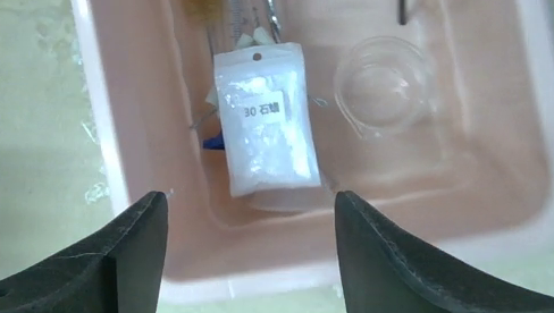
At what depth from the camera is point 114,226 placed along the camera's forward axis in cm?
10.8

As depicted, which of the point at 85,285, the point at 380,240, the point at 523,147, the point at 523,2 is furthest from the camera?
the point at 523,147

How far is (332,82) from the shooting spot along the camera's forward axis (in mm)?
368

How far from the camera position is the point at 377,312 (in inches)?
3.95

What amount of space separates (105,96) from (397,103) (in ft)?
0.687

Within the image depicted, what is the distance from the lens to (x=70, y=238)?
0.407 meters

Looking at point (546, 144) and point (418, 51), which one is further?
point (418, 51)

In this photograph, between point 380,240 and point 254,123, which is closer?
point 380,240

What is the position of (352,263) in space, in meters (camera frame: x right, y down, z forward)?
(0.019, 0.027, 0.124)

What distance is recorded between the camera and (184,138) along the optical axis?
33.2 centimetres

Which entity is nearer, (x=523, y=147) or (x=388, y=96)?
(x=523, y=147)

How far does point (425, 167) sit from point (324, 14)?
0.440ft

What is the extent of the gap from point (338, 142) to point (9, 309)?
1.051 feet

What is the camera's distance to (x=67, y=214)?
406mm

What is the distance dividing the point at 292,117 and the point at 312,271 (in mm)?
115

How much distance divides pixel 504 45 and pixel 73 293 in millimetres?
227

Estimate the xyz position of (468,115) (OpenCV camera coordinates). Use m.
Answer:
(0.125, -0.027, 0.328)

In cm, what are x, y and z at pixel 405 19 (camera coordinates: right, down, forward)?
(9.2, -9.8, 35.6)

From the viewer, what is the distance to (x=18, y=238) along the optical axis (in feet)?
1.358

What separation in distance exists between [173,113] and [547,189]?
0.718 ft

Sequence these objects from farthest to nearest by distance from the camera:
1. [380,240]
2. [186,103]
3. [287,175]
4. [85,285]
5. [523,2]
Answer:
[186,103] → [287,175] → [523,2] → [380,240] → [85,285]

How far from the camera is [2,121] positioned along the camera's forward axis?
411 mm

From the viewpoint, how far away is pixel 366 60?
1.192 feet
